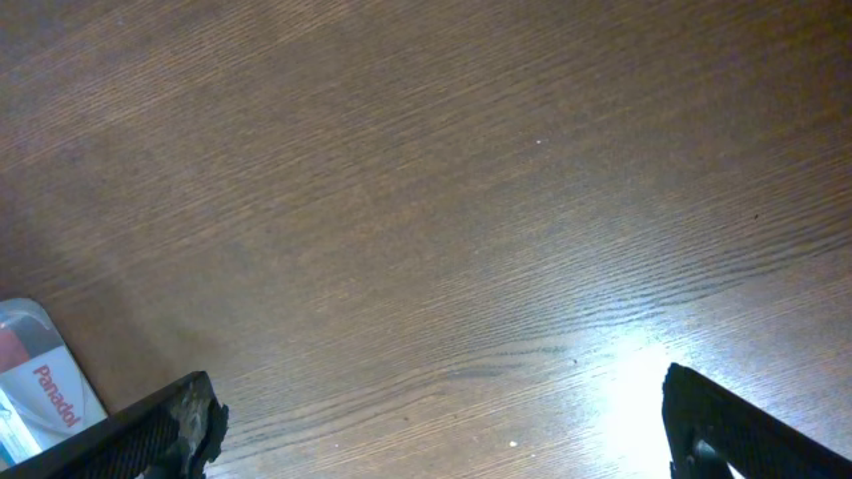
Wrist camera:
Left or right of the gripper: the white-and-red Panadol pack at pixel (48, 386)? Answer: Confirmed: left.
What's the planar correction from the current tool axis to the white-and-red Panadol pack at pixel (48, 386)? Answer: Shift 26.0 cm left and 14.6 cm down.
